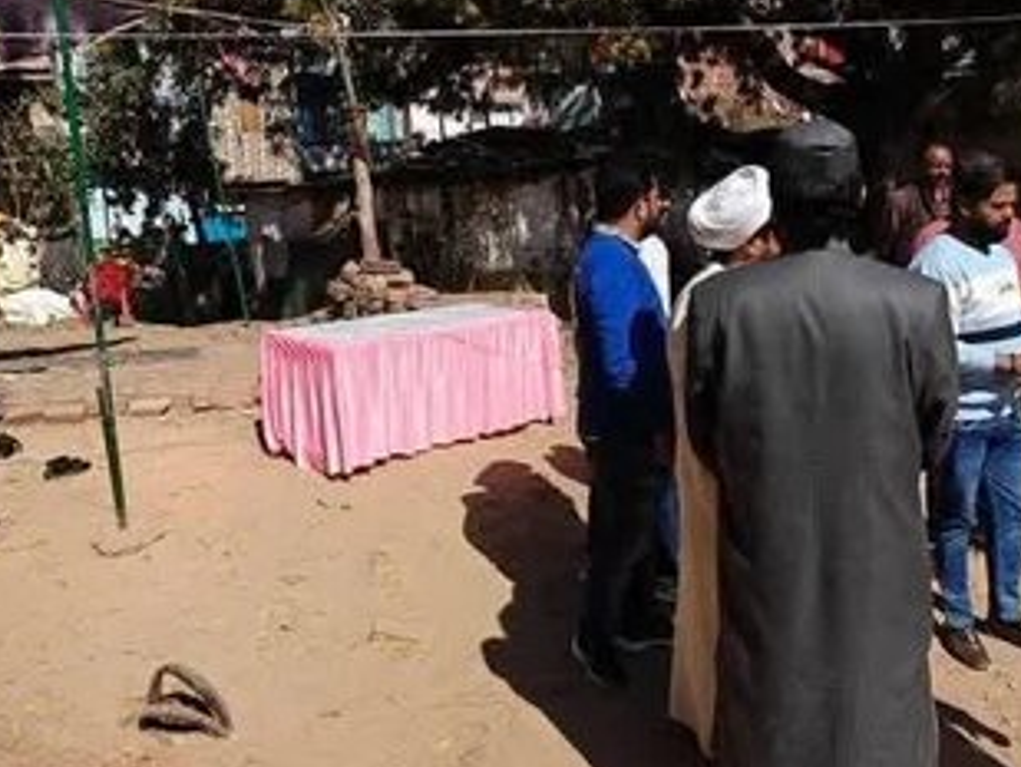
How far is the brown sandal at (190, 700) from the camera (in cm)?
390.0
